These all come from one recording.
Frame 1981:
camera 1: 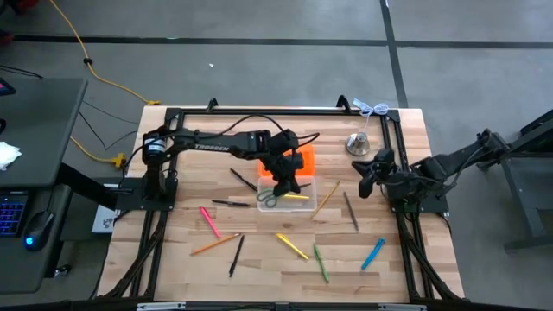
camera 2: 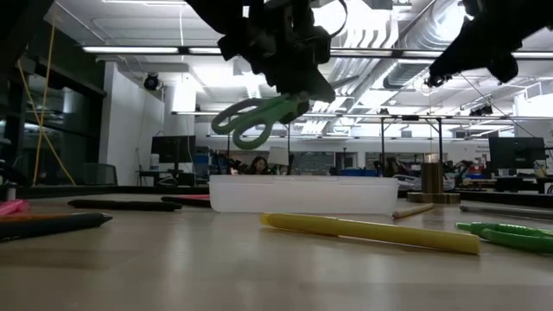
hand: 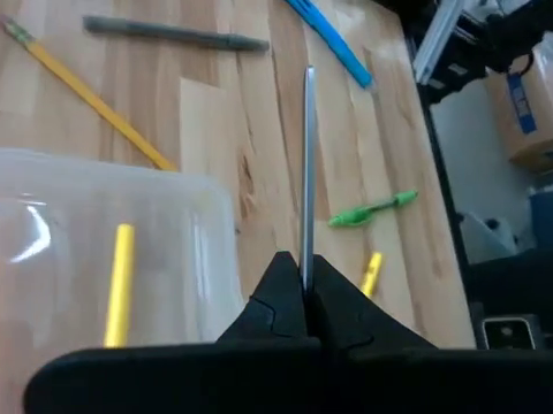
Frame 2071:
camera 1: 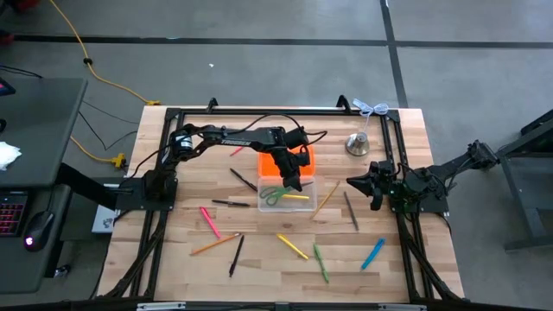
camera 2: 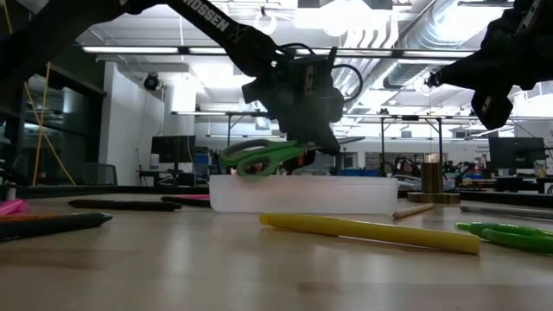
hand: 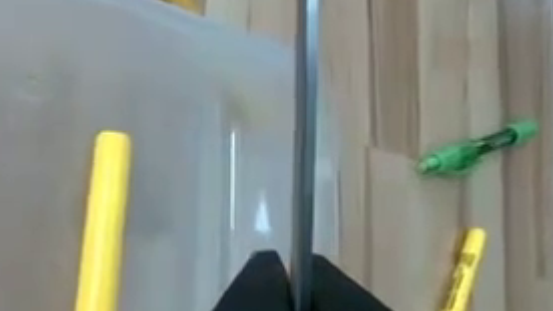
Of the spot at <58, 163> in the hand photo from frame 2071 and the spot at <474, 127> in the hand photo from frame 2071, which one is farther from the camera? The spot at <474, 127> in the hand photo from frame 2071.
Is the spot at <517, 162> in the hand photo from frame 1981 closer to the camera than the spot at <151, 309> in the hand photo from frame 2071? Nope.
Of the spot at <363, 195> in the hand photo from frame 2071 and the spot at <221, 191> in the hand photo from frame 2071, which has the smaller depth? The spot at <221, 191> in the hand photo from frame 2071.
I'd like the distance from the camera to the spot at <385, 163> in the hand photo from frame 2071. About 0.275m.
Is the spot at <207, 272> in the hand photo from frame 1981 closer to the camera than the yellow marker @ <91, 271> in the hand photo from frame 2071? Nope.
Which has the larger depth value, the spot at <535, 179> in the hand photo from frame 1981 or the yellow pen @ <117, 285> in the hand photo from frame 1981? The spot at <535, 179> in the hand photo from frame 1981.
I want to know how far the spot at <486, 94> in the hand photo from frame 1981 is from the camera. About 2.998m.
